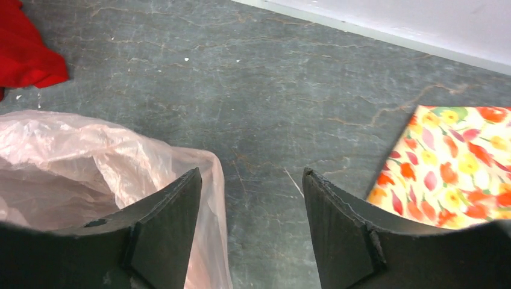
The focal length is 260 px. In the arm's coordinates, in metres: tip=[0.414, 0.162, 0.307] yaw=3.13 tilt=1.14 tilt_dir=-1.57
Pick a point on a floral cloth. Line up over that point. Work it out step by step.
Floral cloth: pixel (442, 186)
Spot straight below the gripper: (257, 199)
Offset right in the image ≈ 0.287 m
Offset up in the image ≈ 0.018 m
Image right, in the arm's axes = (cos(yaw), sin(yaw)) = (cos(3.13), sin(3.13)) = (-1.000, 0.012)
Image up, in the arm's axes = (-sin(yaw), cos(yaw)) = (-0.012, -1.000)
Move = offset right * image right + offset up * image up = 0.287 * (-1.000, 0.012) + 0.018 * (-0.012, -1.000) = (-0.287, -0.015) m
Goal = tip + move = (0.414, 0.162) + (-0.287, -0.015) = (0.127, 0.147) m
Length of the move = sqrt((-0.287)^2 + (-0.015)^2) = 0.287 m
Already lined up (within 0.02 m)? 0.287 >= 0.02, so no
